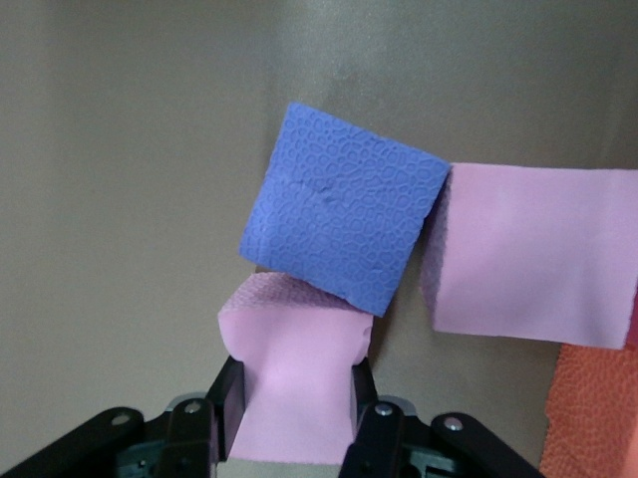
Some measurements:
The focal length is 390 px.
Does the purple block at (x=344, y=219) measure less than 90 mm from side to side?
yes
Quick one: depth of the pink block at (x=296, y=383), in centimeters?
14.4 cm
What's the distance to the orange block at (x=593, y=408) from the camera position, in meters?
0.155 m
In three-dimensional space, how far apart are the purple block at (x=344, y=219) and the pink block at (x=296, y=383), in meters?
0.064 m
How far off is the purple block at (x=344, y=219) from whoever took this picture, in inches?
5.3 in
